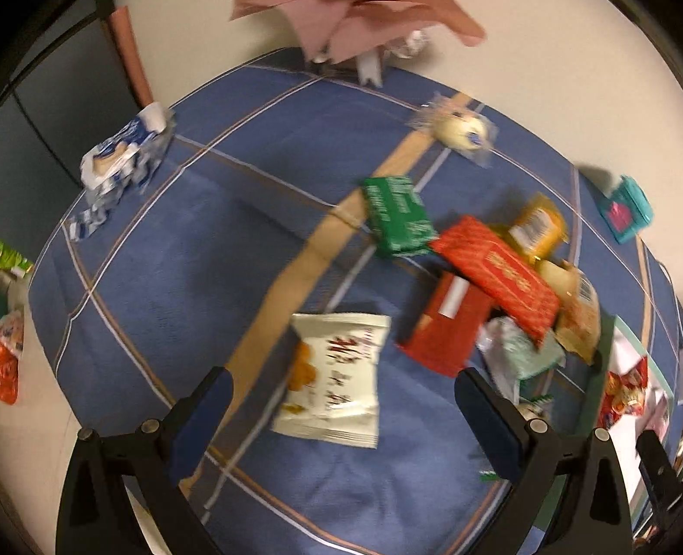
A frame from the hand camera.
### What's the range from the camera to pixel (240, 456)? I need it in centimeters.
~14.7 centimeters.

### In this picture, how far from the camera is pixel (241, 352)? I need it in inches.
~7.0 inches.

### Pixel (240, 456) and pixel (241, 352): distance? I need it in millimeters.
~78 millimeters.

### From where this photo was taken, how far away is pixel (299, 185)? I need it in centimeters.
~24.1 centimeters.

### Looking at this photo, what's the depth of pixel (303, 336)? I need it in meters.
~0.169 meters.

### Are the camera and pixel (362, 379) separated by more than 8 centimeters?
Yes.

